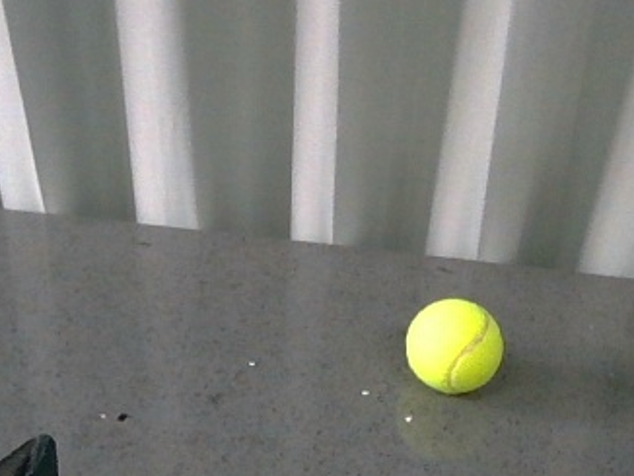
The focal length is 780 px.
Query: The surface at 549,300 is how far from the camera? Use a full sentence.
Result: In this image, the depth of the surface at 549,300 is roughly 0.687 metres.
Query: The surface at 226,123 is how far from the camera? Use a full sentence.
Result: In this image, the depth of the surface at 226,123 is roughly 0.723 metres.
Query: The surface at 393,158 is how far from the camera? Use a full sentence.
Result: In this image, the depth of the surface at 393,158 is roughly 0.712 metres.
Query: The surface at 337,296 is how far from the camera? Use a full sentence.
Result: In this image, the depth of the surface at 337,296 is roughly 0.669 metres.
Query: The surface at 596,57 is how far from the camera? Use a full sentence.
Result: In this image, the depth of the surface at 596,57 is roughly 0.646 metres.
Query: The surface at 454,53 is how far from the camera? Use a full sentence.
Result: In this image, the depth of the surface at 454,53 is roughly 0.660 metres.
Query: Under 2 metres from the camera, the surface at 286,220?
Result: yes
